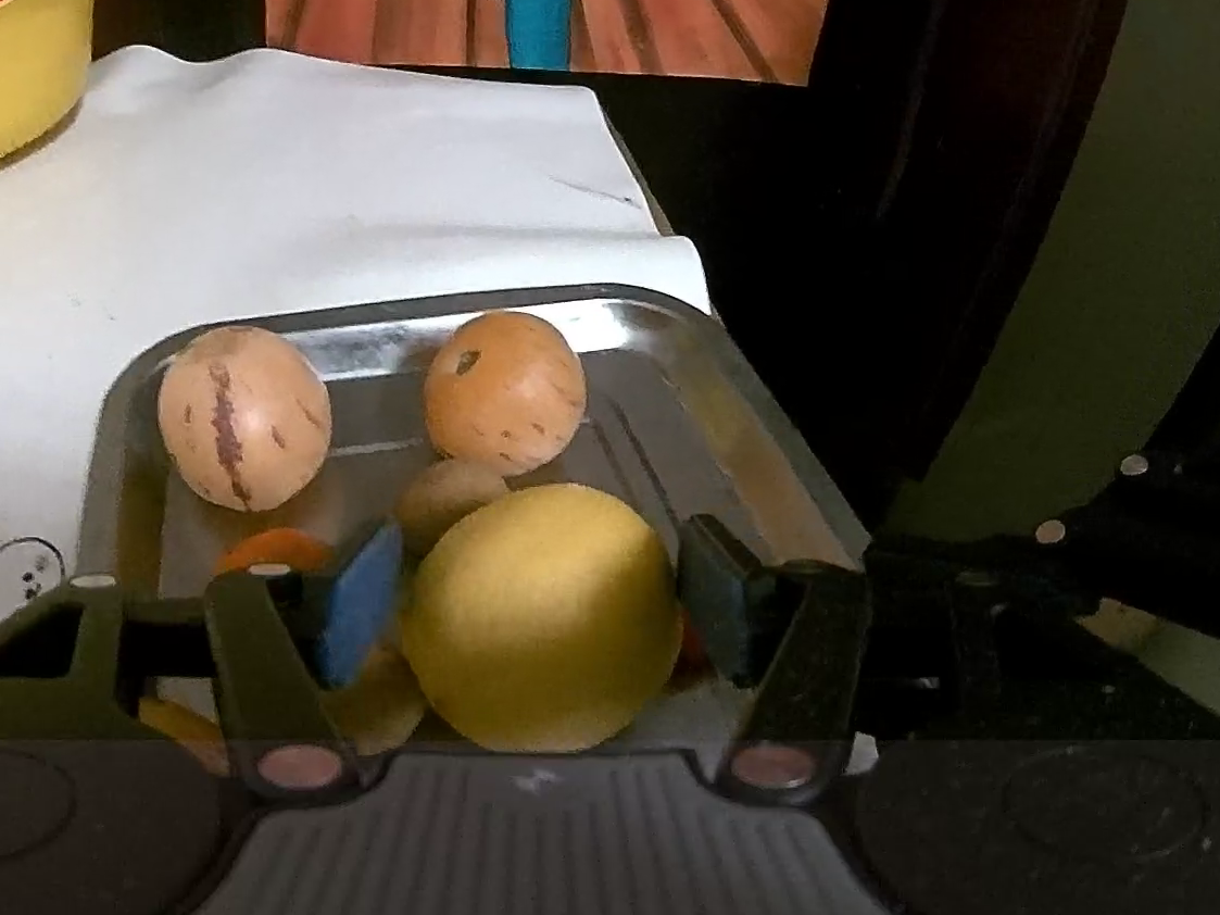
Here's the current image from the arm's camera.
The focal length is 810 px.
<question>To get to the tan round fruit at 503,396, does the yellow lemon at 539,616 need to travel up or down in the frame?
A. down
B. up</question>
<answer>B.</answer>
<question>Is the tan round fruit at 503,396 too wide to be grasped by fingers that can open only to 2cm?
A. No
B. Yes</question>
<answer>B.</answer>
<question>The tan round fruit at 503,396 stays put; to reach it, must the yellow lemon move farther from the camera or closer to it?
A. closer
B. farther</question>
<answer>B.</answer>
